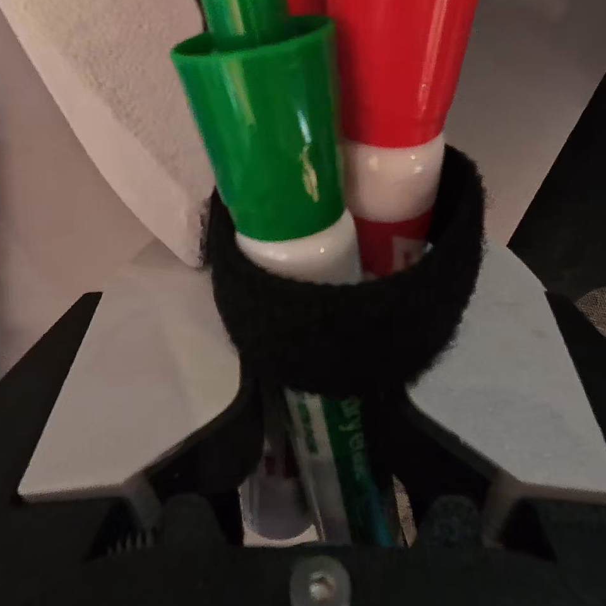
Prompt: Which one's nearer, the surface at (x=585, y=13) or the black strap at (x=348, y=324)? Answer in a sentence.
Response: The black strap at (x=348, y=324) is the nearer one.

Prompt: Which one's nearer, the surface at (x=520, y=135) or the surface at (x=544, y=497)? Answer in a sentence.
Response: The surface at (x=544, y=497) is the nearer one.

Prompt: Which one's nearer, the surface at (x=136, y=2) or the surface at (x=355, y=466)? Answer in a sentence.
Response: The surface at (x=136, y=2) is the nearer one.

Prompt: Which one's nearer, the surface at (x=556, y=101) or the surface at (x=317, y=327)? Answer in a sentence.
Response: The surface at (x=317, y=327) is the nearer one.

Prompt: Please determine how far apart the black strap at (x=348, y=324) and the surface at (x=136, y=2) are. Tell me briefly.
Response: Roughly 5.0 cm in a straight line.

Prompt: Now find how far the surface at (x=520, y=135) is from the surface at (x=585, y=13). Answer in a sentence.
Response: They're about 7.2 cm apart.

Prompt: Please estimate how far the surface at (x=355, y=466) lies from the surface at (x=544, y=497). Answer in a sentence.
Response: That's roughly 3.5 cm.

